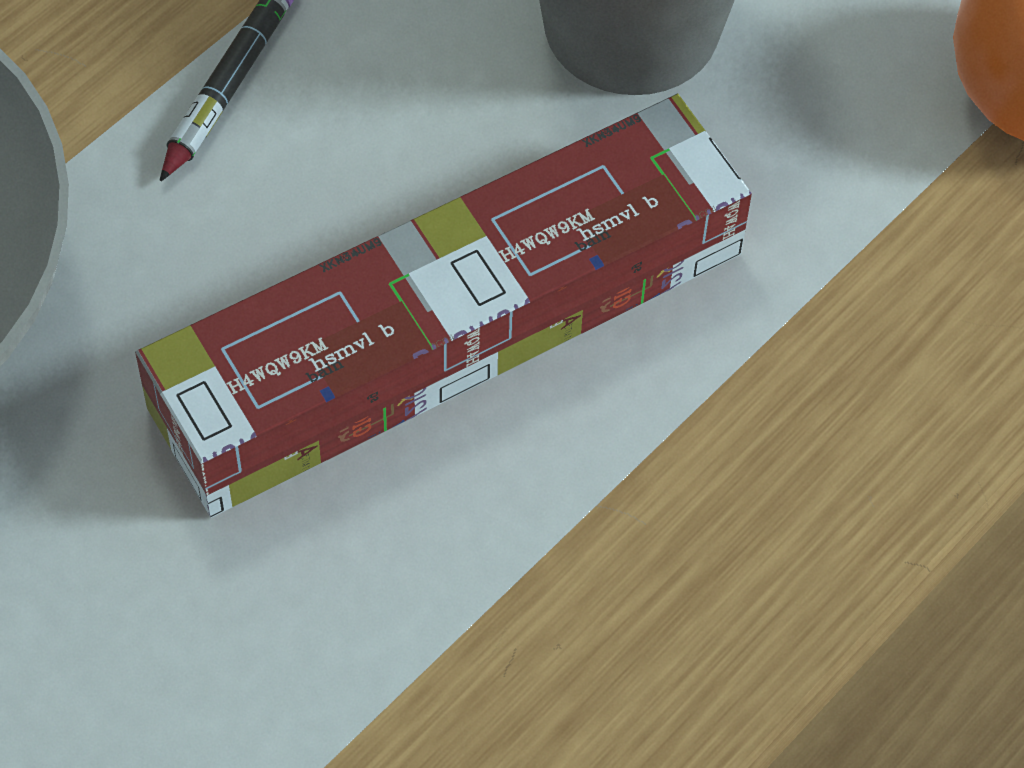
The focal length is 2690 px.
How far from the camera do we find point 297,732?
82.9 cm

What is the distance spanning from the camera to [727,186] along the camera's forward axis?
0.882 metres

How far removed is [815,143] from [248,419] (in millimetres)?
234

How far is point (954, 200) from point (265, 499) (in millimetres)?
260

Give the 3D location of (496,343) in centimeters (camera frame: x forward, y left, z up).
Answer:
(87.1, 0.5, 1.3)

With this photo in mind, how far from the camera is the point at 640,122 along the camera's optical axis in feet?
2.931

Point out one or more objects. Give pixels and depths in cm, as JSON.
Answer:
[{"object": "box", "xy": [442, 303], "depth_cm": 85.8}]

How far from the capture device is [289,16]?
96.1cm

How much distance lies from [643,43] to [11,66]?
0.693 ft

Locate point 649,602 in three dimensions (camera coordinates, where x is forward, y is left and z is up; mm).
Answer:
(853, -44, -69)

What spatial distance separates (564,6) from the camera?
0.909 meters

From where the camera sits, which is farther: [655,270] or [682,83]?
[682,83]

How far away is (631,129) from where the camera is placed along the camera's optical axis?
89.2 cm

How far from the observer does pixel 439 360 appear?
859mm

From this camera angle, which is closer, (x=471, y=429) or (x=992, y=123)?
(x=471, y=429)

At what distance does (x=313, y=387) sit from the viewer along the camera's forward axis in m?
0.842

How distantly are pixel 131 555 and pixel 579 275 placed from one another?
0.554 ft
